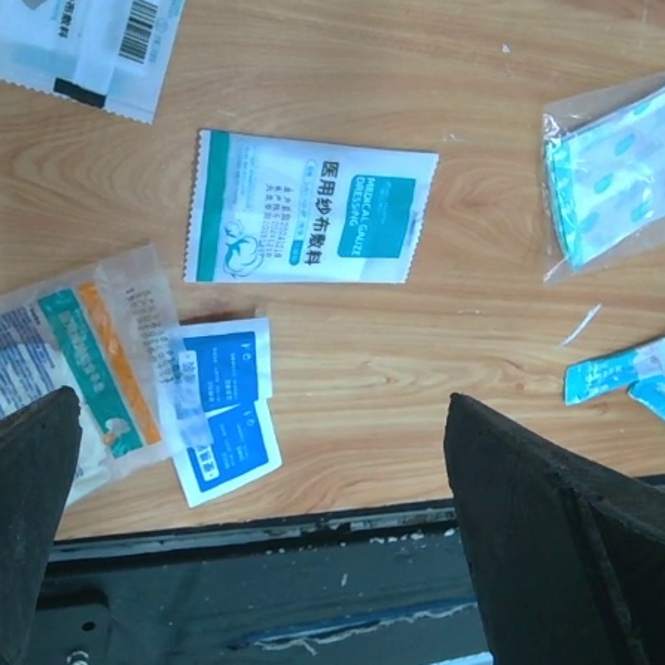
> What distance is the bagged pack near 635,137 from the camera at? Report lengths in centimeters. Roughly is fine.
30
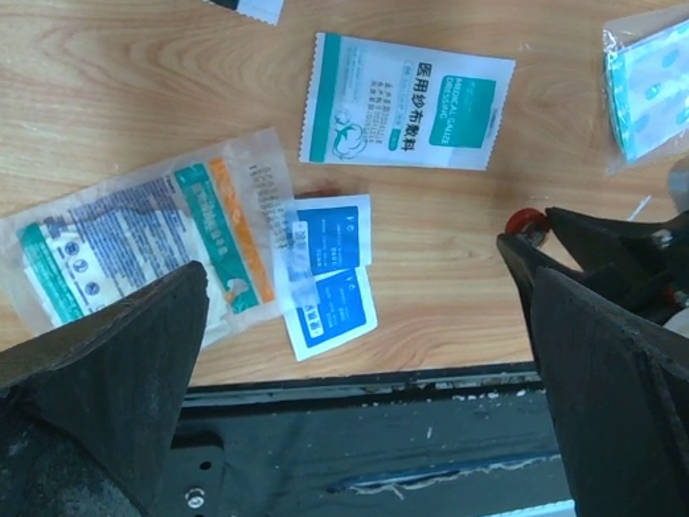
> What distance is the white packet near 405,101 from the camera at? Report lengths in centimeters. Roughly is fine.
27
